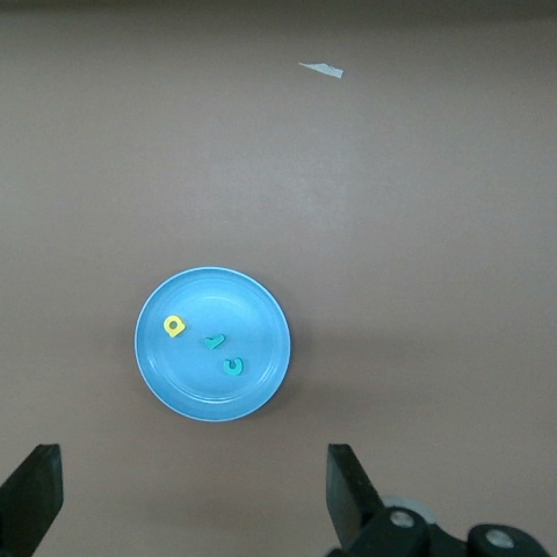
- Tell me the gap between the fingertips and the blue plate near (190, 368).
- 17 in.
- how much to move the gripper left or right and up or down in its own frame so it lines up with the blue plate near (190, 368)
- Left: 1 in, down: 3 in.
